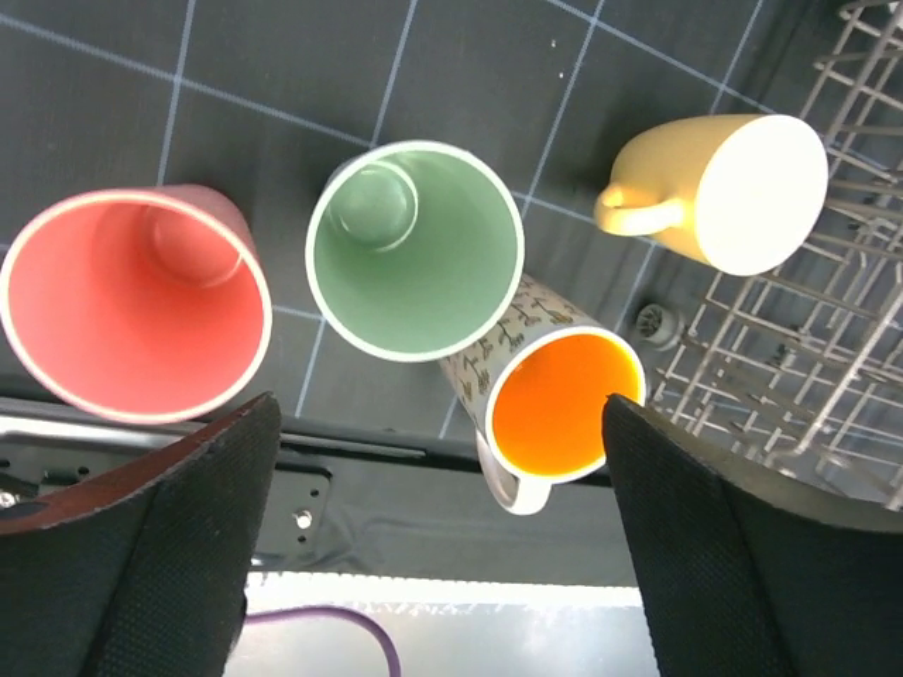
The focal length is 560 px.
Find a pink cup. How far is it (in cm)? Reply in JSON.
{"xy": [136, 310], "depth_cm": 26.7}
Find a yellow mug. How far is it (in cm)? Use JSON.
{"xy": [728, 189], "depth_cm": 27.3}
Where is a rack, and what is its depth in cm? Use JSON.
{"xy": [782, 373], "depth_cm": 46.7}
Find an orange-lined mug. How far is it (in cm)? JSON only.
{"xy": [534, 384], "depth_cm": 36.3}
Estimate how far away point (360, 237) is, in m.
0.334
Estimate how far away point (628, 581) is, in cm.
52.0
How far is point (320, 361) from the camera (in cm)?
35.7
